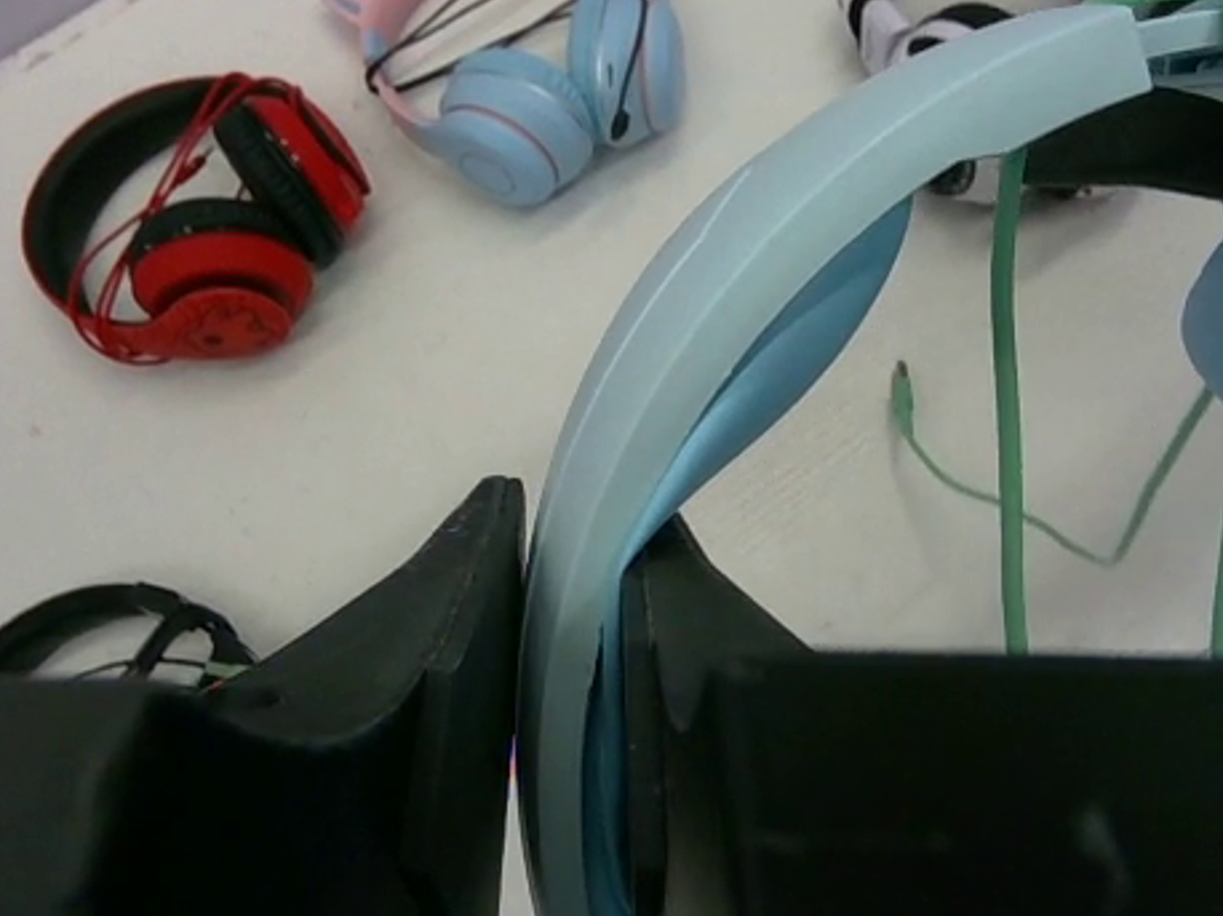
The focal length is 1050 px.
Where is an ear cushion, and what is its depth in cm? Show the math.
Pixel: (204, 244)
Endpoints: (129, 255), (305, 258)
Span in pixels = √((305 - 129)² + (258 - 255)²) = 176 px
True span ≈ 8.1 cm
Depth = focal length × true span / span in pixels = 1050 × 8.1 / 176 = 48.3 cm
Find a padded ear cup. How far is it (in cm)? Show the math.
Pixel: (511, 118)
Endpoints: (450, 81), (583, 170)
Span in pixels = √((583 - 450)² + (170 - 81)²) = 160 px
True span ≈ 8.0 cm
Depth = focal length × true span / span in pixels = 1050 × 8.0 / 160 = 52.5 cm
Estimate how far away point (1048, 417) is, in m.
0.513
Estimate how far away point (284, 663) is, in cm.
8.3
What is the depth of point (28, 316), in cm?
57.3
